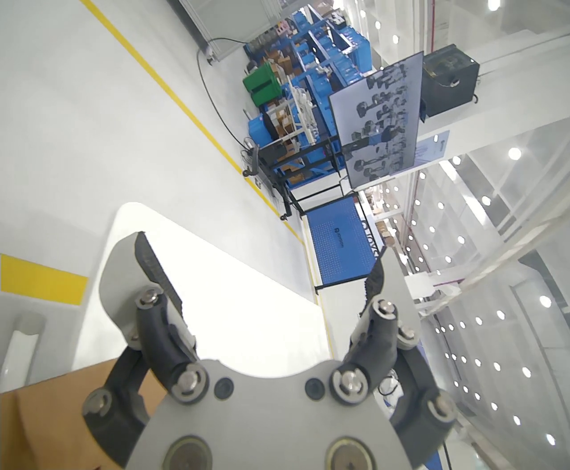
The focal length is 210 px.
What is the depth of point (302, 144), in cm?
281.0
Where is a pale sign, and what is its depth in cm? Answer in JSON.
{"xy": [432, 147], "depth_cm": 300.0}
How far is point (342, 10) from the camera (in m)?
4.003
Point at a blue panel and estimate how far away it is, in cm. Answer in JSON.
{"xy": [343, 242], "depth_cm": 375.8}
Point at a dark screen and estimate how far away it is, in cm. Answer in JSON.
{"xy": [383, 121], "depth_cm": 206.6}
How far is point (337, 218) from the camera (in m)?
3.999
